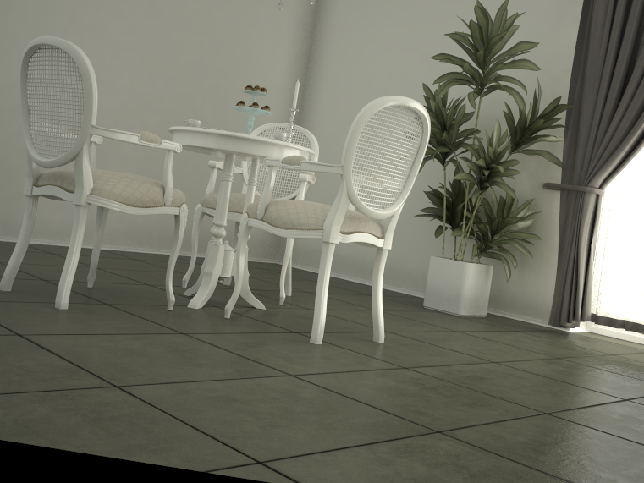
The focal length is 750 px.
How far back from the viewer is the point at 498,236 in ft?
16.7

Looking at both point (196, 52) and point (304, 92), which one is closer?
point (196, 52)

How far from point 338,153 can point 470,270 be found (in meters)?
2.16

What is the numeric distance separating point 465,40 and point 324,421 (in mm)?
3495

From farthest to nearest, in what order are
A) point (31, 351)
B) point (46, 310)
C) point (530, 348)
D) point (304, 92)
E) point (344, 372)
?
point (304, 92) > point (530, 348) > point (46, 310) > point (344, 372) > point (31, 351)

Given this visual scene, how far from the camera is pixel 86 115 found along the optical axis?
9.61 feet

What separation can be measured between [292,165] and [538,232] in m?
2.63

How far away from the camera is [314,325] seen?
3085 mm

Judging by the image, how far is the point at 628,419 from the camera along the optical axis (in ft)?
8.24

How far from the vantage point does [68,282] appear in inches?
119

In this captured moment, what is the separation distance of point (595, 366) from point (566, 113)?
195 centimetres

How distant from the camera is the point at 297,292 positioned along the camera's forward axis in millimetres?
4882

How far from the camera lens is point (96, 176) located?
10.2 ft

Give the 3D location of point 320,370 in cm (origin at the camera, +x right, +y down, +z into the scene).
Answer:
(0, 43, 258)

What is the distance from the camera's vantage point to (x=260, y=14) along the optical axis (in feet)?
21.6

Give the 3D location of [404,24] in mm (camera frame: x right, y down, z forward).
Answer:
(704, -1847, 6209)

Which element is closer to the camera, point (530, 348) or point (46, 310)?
point (46, 310)

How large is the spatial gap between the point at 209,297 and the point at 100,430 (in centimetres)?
200

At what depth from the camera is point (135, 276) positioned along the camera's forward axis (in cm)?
444

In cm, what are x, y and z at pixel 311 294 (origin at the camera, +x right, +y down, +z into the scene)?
(-6, 34, 486)

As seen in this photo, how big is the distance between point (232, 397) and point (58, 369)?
0.48 metres

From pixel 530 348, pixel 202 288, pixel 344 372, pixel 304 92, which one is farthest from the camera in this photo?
pixel 304 92

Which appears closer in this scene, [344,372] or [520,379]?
[344,372]
